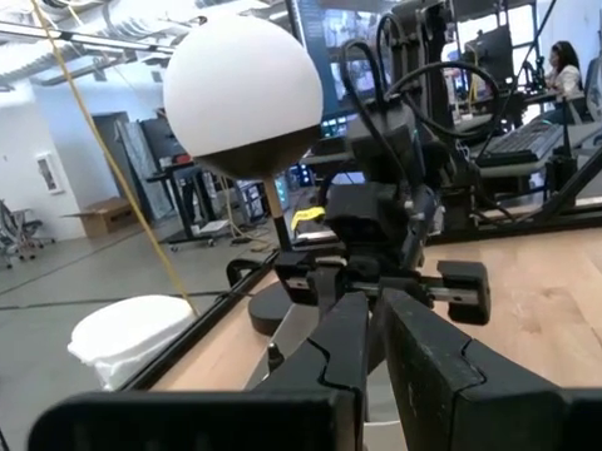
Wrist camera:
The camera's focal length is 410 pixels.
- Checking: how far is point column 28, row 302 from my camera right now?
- Approximately 4.05 m
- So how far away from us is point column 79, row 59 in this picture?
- Approximately 5.41 m
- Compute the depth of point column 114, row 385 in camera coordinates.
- Approximately 1.19 m
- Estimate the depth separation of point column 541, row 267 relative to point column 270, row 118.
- Approximately 0.08 m
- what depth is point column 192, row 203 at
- Approximately 5.11 m
